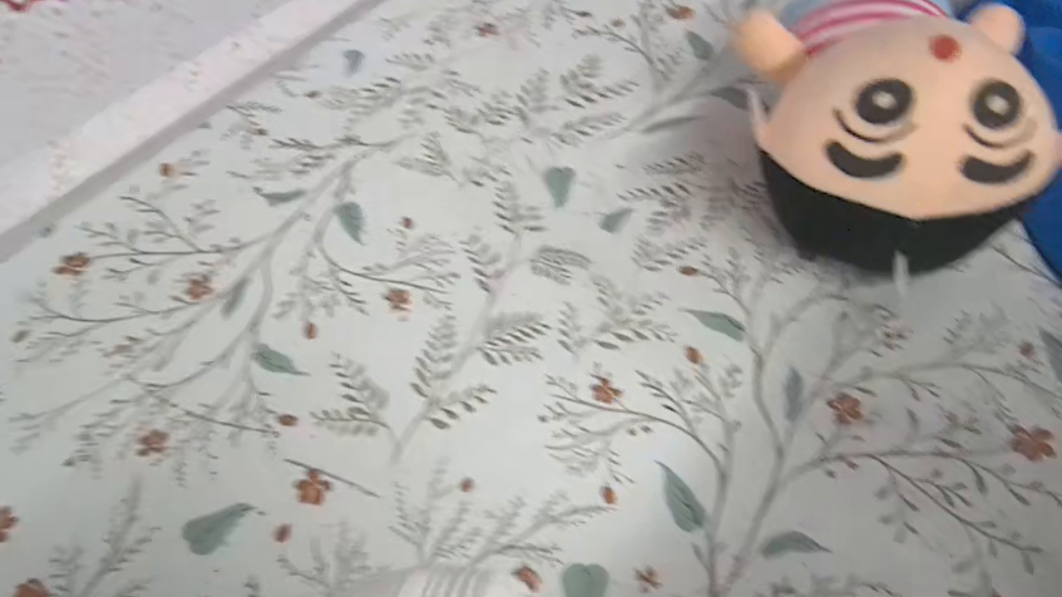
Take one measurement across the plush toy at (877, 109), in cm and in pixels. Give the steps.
Actual span: about 14.2 cm
Edges: (766, 182), (1018, 18)
Span in the image = sqrt((1018 - 766)^2 + (182 - 18)^2) = 301 px
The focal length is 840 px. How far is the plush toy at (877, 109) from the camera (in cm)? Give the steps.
Depth = focal length * actual span / span in the image = 840 * 14.2 / 301 = 39.6 cm
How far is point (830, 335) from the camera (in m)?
0.40
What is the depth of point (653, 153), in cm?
47.5
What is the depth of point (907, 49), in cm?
37.8
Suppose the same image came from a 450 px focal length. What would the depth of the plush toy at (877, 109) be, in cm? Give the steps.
Depth = focal length * actual span / span in the image = 450 * 14.2 / 301 = 21.2 cm
